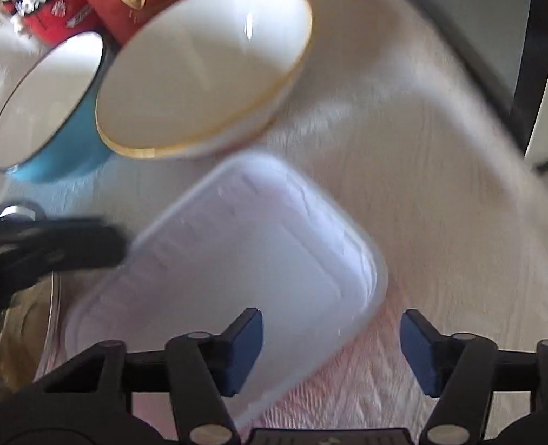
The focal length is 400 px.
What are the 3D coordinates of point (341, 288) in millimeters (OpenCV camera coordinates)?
(34, 34, 203)

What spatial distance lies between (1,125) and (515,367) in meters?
0.396

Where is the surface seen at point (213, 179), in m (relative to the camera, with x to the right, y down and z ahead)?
(-0.033, -0.023, 0.220)

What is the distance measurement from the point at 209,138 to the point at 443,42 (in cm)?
14.3

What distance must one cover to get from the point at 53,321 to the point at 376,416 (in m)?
0.178

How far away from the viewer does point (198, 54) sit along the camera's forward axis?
28.1 cm

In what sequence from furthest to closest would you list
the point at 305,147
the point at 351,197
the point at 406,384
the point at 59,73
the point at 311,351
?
1. the point at 59,73
2. the point at 305,147
3. the point at 351,197
4. the point at 311,351
5. the point at 406,384

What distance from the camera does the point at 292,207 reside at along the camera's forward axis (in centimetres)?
23.1

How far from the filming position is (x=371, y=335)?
18.6cm

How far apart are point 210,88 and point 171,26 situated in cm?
5.8

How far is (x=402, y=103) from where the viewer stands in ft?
0.755

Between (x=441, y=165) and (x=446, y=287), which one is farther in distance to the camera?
(x=441, y=165)

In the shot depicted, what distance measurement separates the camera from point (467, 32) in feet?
0.604

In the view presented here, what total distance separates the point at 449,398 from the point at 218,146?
18.2 cm

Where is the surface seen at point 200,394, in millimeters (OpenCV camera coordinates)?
(-15, 32, 71)

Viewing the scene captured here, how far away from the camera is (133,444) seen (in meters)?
0.051

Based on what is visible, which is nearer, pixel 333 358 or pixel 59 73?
pixel 333 358

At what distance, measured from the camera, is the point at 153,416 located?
0.197m

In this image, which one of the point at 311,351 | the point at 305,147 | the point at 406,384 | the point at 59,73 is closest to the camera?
the point at 406,384

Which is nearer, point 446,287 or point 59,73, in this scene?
point 446,287

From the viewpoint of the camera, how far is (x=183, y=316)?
0.744 ft

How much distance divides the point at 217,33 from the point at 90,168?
0.147 m

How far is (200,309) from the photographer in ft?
0.737
